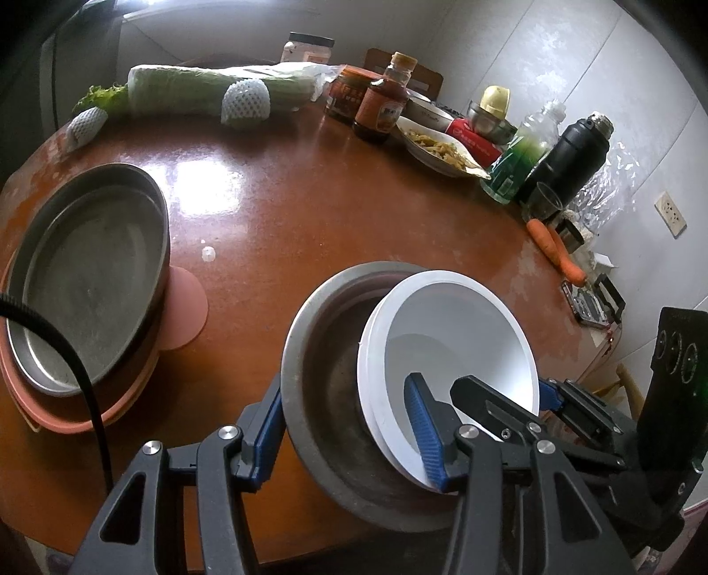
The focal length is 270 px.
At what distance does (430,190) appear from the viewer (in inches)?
12.90

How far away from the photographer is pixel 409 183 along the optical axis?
31.8 centimetres

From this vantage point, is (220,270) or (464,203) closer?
(220,270)

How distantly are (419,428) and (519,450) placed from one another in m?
0.038

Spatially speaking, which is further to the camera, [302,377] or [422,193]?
[422,193]

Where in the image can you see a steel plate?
(89, 274)

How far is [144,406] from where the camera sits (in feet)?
0.359

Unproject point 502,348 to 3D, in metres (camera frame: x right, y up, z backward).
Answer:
(0.090, -0.023, -0.143)

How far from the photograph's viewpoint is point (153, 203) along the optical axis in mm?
114

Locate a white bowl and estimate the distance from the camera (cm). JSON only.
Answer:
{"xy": [455, 335], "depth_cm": 15.6}

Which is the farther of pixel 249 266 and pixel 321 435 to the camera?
pixel 249 266

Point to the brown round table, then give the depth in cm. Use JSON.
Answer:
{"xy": [309, 212], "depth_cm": 22.5}

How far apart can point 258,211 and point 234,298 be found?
8.8 cm

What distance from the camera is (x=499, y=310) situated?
139 mm

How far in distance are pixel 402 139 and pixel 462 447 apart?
422 millimetres

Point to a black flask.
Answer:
[571,155]

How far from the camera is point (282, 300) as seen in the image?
0.174 metres

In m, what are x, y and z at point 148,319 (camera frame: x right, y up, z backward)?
(-0.090, -0.004, -0.097)

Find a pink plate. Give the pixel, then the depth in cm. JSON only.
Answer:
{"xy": [186, 309], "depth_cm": 11.7}

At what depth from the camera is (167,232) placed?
0.346 ft

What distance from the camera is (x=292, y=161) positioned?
26.1 centimetres

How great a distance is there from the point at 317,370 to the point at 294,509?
3.10 inches

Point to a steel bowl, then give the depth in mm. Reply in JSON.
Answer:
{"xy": [327, 354], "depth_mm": 126}
